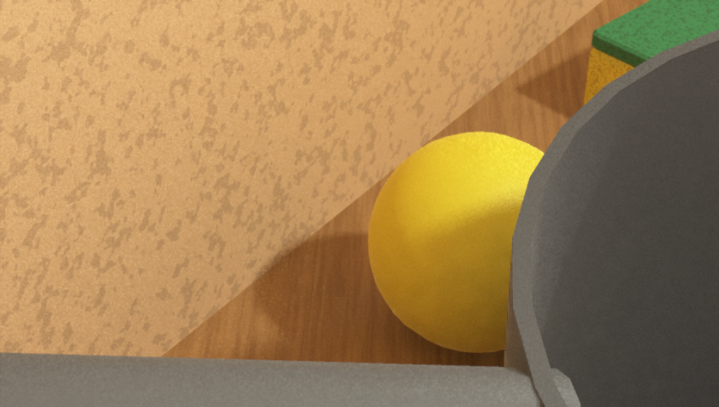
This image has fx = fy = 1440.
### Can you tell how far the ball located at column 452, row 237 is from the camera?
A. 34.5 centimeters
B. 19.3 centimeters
A

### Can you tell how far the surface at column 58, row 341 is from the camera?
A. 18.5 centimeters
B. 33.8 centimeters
B

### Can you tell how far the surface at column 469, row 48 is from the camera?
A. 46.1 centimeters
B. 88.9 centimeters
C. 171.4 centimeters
A

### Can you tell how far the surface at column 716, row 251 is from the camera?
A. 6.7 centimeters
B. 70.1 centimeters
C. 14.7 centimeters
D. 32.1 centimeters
D

